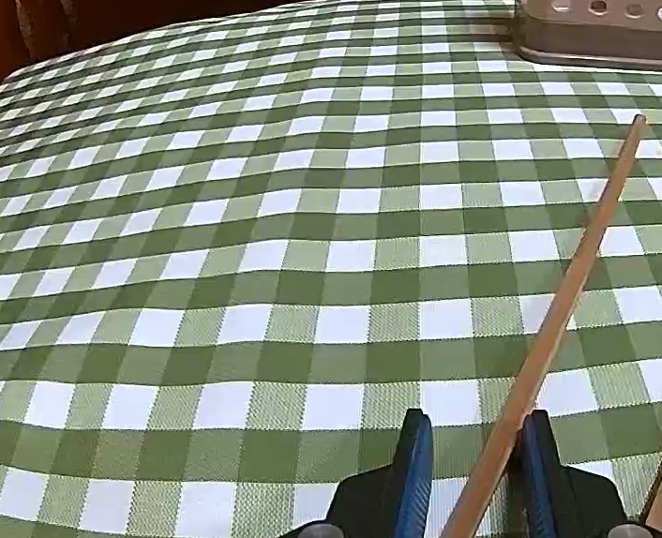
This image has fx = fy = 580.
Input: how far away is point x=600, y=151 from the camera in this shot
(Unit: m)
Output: 0.208 metres
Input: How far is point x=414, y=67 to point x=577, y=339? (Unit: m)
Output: 0.191 metres
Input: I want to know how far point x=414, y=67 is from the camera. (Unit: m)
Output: 0.287 metres
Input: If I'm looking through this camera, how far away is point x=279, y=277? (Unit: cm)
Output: 18.1 centimetres
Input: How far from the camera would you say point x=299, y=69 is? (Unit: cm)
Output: 30.1 centimetres
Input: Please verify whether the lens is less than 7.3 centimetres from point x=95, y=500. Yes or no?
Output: no
